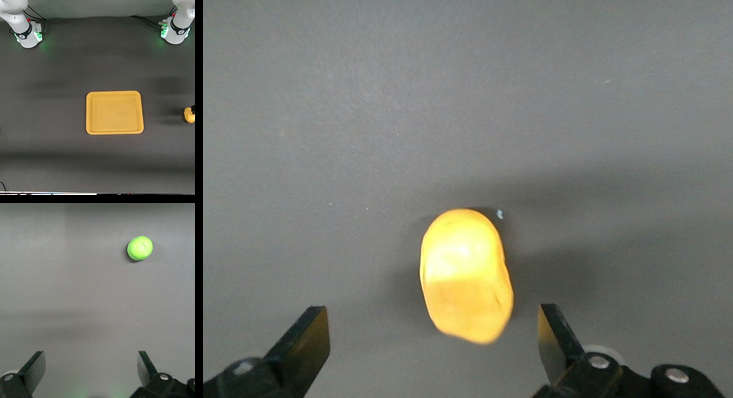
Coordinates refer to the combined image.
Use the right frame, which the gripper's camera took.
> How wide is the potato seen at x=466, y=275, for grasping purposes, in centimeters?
About 5.5 centimeters across.
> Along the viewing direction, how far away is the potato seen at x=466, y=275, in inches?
Looks like 8.7 inches.
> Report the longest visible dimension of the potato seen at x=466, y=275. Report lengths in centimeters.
It comes to about 8.9 centimeters.
